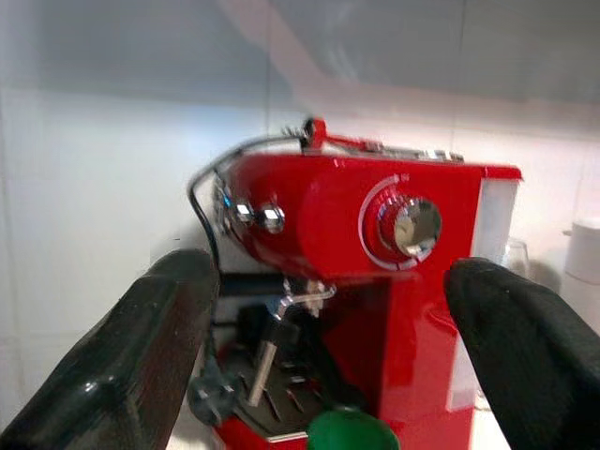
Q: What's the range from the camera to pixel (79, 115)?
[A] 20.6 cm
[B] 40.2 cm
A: B
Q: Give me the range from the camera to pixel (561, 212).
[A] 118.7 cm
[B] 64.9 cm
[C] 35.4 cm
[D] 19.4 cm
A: B
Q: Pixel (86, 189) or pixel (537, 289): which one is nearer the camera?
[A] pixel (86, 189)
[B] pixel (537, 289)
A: B
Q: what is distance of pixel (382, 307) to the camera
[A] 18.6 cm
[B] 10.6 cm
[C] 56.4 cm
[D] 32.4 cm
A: D
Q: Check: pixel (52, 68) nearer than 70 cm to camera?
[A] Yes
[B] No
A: A
